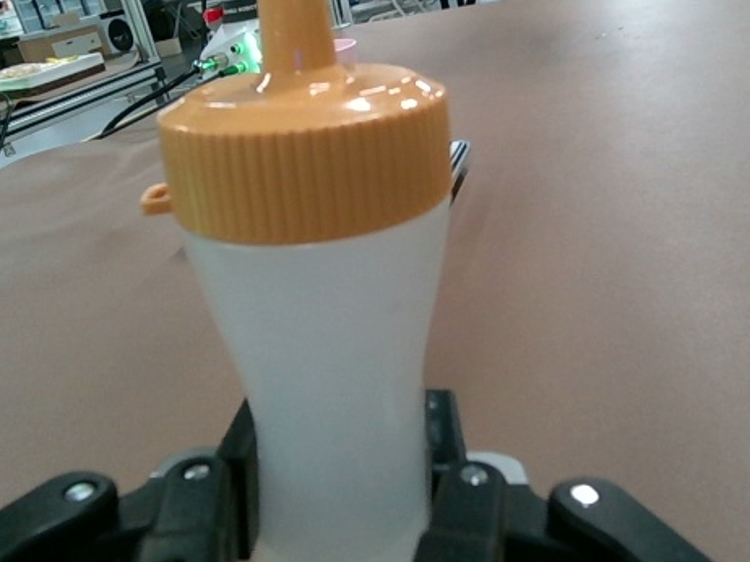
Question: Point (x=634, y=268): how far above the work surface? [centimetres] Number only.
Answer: 0

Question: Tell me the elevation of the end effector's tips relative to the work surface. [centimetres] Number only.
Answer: 7

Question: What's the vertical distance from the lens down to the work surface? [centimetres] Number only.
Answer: 18

